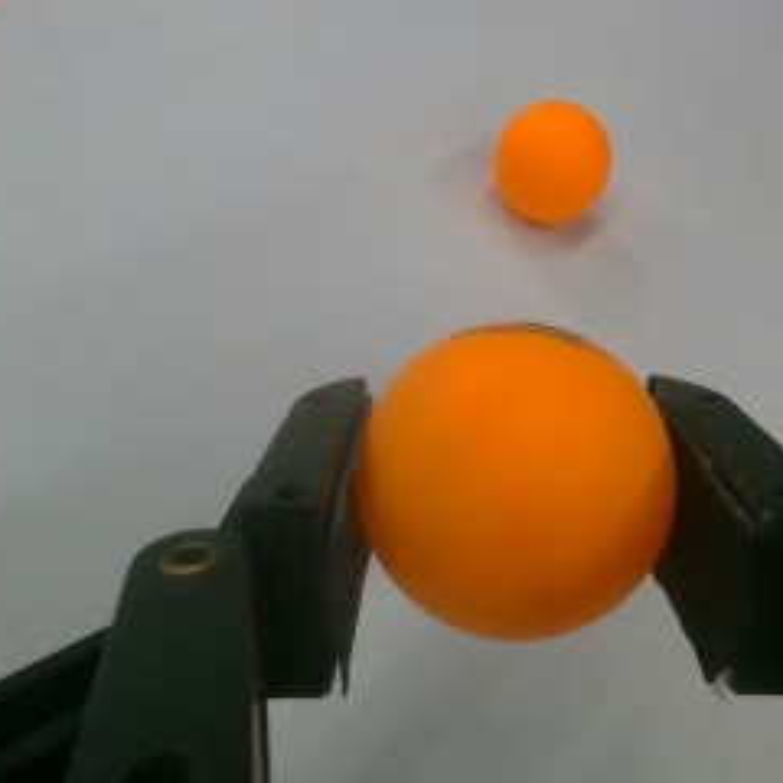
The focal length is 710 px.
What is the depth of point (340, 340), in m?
0.21
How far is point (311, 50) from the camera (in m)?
0.28
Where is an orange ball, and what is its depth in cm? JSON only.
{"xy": [517, 481], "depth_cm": 7.2}
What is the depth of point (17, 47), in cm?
25.4
